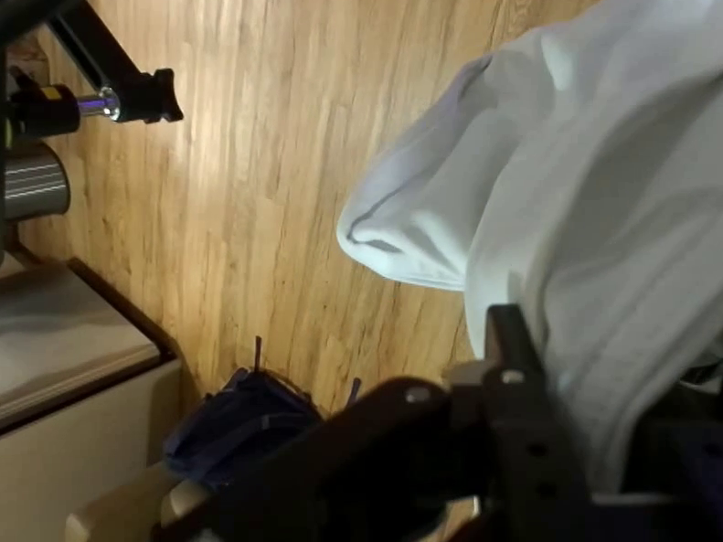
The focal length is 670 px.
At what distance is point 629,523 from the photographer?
89 millimetres

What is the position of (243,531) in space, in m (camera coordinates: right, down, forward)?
(-0.016, 0.035, 0.089)

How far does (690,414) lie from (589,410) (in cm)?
1.8

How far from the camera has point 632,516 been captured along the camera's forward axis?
3.56 inches

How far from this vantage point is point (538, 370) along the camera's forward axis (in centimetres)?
13.4

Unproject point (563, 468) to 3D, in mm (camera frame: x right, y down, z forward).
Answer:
(29, 28, 92)

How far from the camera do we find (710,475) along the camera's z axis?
0.291 ft

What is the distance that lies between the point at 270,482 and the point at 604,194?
0.318ft

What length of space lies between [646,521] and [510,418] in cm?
2.7

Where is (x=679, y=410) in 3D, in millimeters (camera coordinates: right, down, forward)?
(58, 25, 117)

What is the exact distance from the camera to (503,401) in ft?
0.386

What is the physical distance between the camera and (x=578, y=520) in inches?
3.17

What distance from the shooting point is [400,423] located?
112 millimetres

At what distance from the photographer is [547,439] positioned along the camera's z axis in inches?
3.91

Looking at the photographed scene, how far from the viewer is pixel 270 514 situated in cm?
9.2
